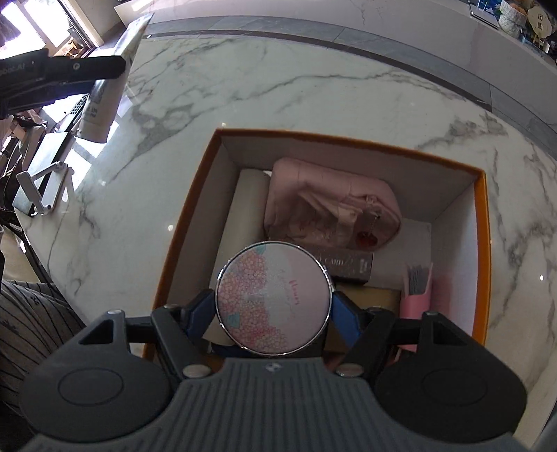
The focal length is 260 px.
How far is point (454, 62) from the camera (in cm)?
79.3
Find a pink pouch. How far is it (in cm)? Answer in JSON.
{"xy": [331, 205], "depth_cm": 21.2}
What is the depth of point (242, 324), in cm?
12.5
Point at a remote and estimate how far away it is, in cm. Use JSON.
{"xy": [78, 108], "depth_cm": 43.0}
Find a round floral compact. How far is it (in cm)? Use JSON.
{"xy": [273, 299], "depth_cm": 12.7}
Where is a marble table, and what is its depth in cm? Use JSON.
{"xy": [279, 87], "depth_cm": 34.9}
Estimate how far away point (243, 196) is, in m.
0.242
